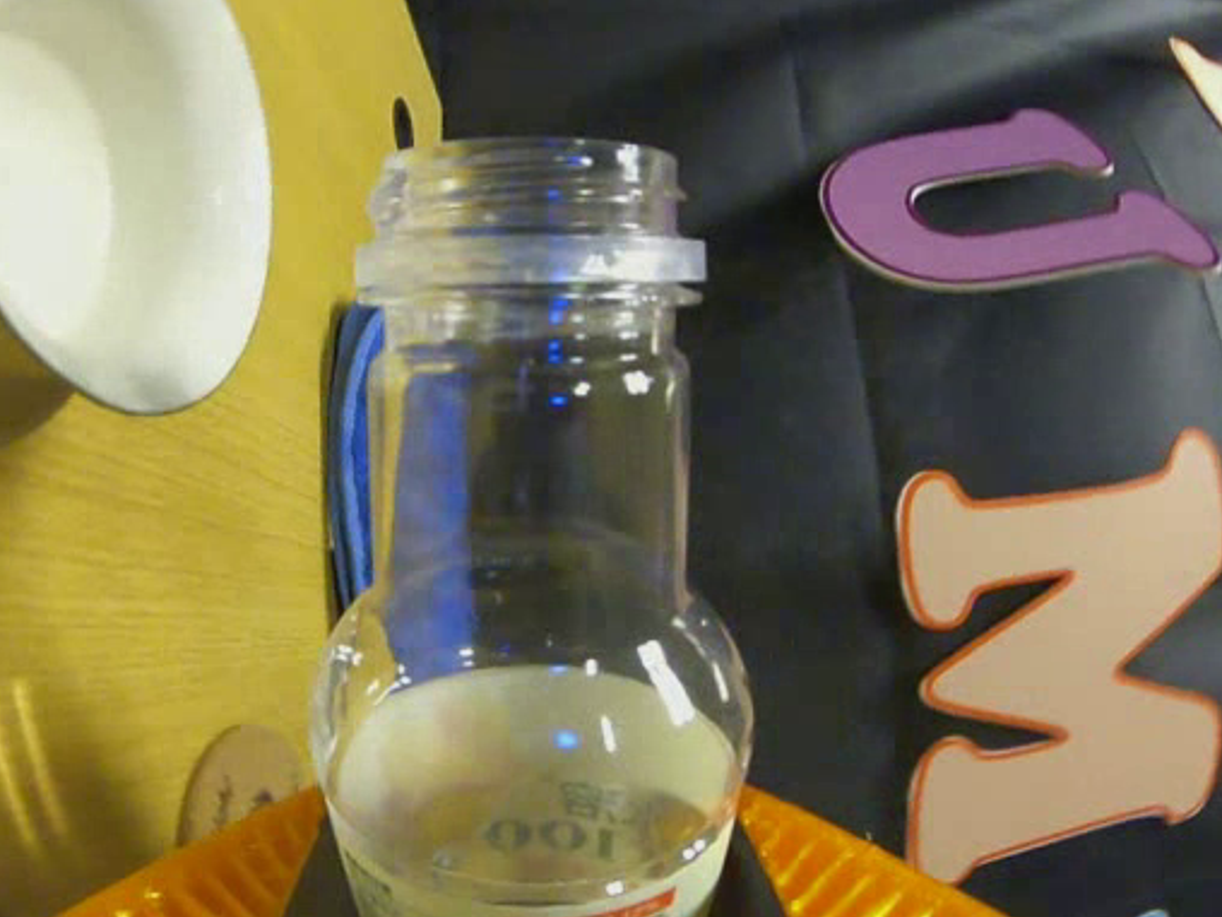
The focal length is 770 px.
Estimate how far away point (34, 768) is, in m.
0.146
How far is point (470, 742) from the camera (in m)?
0.089
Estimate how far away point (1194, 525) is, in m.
0.485
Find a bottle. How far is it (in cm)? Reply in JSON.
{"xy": [532, 696], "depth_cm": 9.0}
